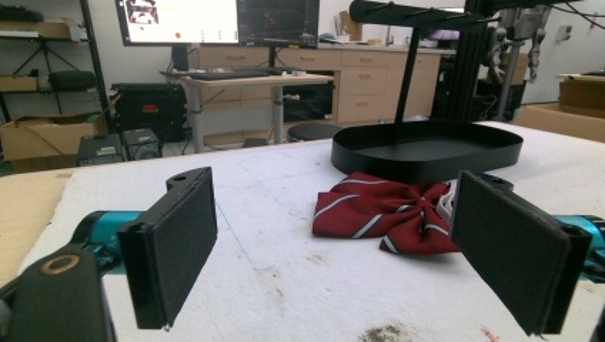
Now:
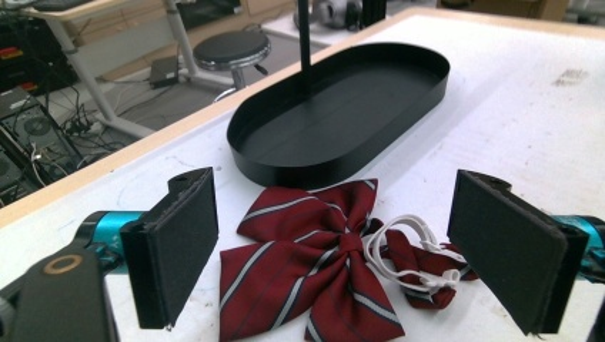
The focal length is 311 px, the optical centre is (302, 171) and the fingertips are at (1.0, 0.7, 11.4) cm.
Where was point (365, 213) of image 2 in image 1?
[440, 194]
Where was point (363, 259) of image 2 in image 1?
[434, 211]
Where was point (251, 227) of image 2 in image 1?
[342, 187]
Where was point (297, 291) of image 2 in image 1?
[377, 219]
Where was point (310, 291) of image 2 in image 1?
[387, 222]
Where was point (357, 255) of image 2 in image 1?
[430, 209]
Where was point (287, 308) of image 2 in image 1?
[367, 227]
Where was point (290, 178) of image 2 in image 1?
[377, 169]
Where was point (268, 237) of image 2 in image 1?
[355, 194]
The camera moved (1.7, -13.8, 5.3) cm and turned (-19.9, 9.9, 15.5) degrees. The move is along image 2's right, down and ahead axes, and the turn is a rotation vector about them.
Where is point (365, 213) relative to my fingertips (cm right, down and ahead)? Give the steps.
In image 1: (440, 194)
Lens distortion: small
Without the rotation = (440, 194) rotated by (19.9, -9.9, -15.5) degrees = (372, 56)
Disparity in y = 56 - 213 = -157 px
Pixels from centre = 56 - 171 = -115 px
Depth = (focal length × move down - pixels from centre × move ahead) / disparity = (311 × (-13.8) - (-115) × 5.3) / (-157) = (-4291.8 - (-609.5)) / (-157) = -3682.3 / (-157) = 23.5 cm
Right of the camera = (x - centre x) × depth / focal length = (365 - 302) × 23.5 / 311 = 4.8 cm
Down from the camera = (y - centre y) × depth / focal length = (213 - 171) × 23.5 / 311 = 3.2 cm
From the fingertips = (right, down, depth) - fingertips = (4.8, 3.2, 23.5) - (1.0, 0.7, 11.4) = (3.8, 2.5, 12.1) cm
Is that point where the fingertips would close? no
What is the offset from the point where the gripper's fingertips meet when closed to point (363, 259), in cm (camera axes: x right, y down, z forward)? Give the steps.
In image 1: (434, 211)
Lens distortion: small
Without the rotation = (434, 211) rotated by (19.9, -9.9, -15.5) degrees = (369, 74)
Disparity in y = 74 - 259 = -185 px
Pixels from centre = 74 - 171 = -97 px
Depth = (focal length × move down - pixels from centre × move ahead) / disparity = (311 × (-13.8) - (-97) × 5.3) / (-185) = (-4291.8 - (-514.1)) / (-185) = -3777.7 / (-185) = 20.4 cm
Right of the camera = (x - centre x) × depth / focal length = (363 - 302) × 20.4 / 311 = 4.0 cm
Down from the camera = (y - centre y) × depth / focal length = (259 - 171) × 20.4 / 311 = 5.8 cm
From the fingertips = (right, down, depth) - fingertips = (4.0, 5.8, 20.4) - (1.0, 0.7, 11.4) = (3.0, 5.1, 9.0) cm
Is that point where the fingertips would close? no
